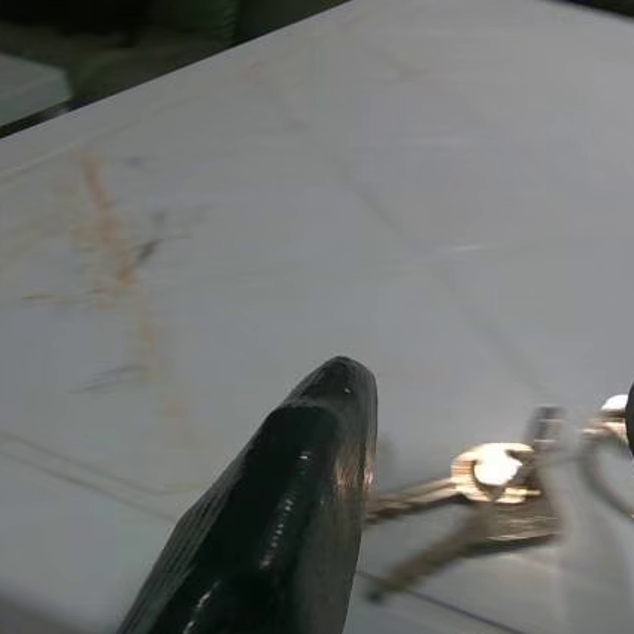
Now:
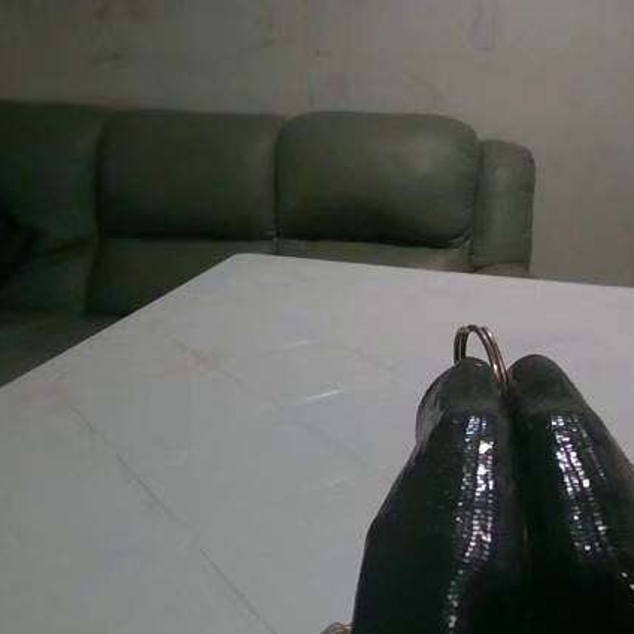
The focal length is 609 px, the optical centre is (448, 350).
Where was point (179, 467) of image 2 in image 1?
[410, 182]
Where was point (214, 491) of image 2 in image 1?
[456, 216]
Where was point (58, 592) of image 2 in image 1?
[302, 288]
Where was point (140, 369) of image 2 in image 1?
[343, 70]
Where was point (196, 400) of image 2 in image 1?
[413, 114]
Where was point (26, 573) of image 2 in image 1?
[262, 260]
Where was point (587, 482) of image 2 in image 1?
on the gripper
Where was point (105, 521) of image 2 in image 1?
[337, 223]
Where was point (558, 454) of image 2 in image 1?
on the gripper
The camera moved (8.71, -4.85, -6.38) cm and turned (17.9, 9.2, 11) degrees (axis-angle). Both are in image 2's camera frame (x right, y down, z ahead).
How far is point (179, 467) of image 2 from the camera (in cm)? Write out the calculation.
In image 1: (410, 182)
Lens distortion: small
With the camera's turn undone = (410, 182) rotated by (-17.9, -9.2, -11) degrees = (300, 393)
Parallax in x = 300 - 179 = 121 px
Pixels from centre = 300 - 448 = -148 px
Depth = (focal length × move right - pixels from centre × move ahead) / parallax = (609 × 8.71 - (-148) × (-6.38)) / 121 = (5304.39 - 944.24) / 121 = 4360.15 / 121 = 36.0 cm
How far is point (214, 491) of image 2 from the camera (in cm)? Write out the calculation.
In image 1: (456, 216)
Lens distortion: small
With the camera's turn undone = (456, 216) rotated by (-17.9, -9.2, -11) degrees = (351, 418)
Parallax in x = 351 - 214 = 137 px
Pixels from centre = 351 - 448 = -97 px
Depth = (focal length × move right - pixels from centre × move ahead) / parallax = (609 × 8.71 - (-97) × (-6.38)) / 137 = (5304.39 - 618.86) / 137 = 4685.53 / 137 = 34.2 cm
